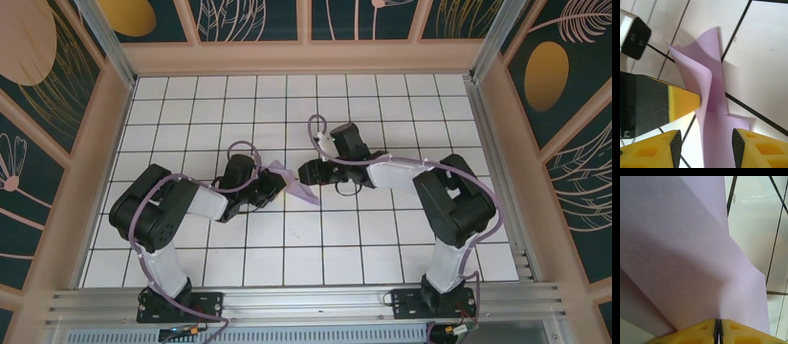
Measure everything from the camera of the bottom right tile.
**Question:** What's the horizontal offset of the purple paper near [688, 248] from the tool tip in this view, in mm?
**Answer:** It's 14mm to the left.

